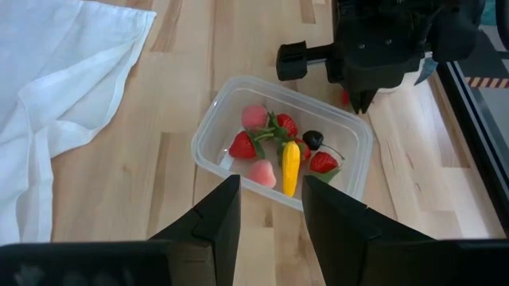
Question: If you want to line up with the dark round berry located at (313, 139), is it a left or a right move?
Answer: I'd say right.

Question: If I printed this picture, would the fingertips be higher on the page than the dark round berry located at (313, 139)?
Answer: No.

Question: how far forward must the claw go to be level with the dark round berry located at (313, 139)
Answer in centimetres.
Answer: That'd be 19.2 cm.

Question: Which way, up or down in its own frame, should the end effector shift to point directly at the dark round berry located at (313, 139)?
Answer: The gripper should go down.

